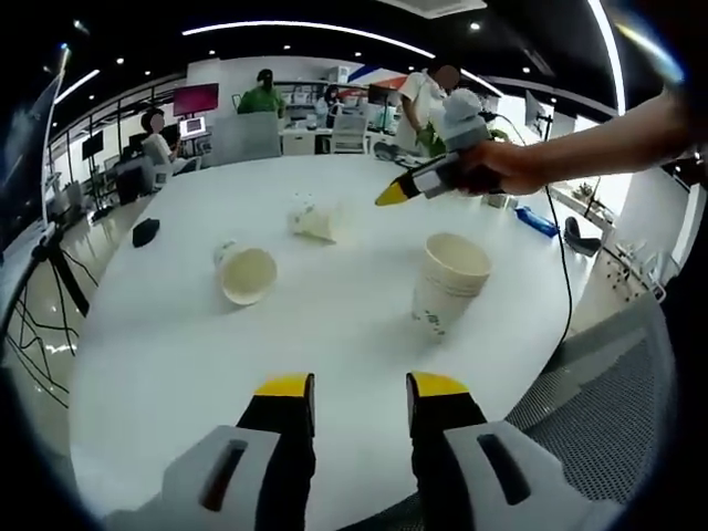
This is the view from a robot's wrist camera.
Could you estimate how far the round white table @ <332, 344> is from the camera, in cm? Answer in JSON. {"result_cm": 23.9}
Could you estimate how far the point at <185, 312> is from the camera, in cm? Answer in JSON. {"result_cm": 23.6}
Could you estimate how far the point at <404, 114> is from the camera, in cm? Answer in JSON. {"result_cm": 140.4}
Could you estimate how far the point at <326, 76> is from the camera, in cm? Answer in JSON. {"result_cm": 404.7}
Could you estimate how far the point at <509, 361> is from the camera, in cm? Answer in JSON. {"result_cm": 22.8}
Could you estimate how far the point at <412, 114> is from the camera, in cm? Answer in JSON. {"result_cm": 135.5}
